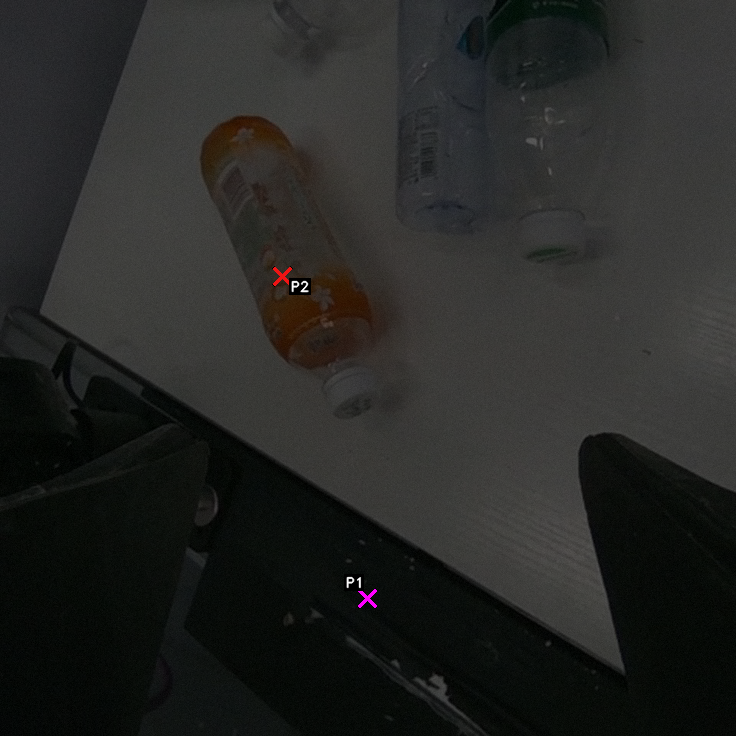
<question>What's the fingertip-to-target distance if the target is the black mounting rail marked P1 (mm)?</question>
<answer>267 mm away.</answer>
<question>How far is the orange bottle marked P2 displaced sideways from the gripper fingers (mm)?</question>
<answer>For the orange bottle marked P2: 65 mm left.</answer>
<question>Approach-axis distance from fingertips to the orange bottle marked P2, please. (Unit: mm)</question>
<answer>Approx. 202 mm.</answer>
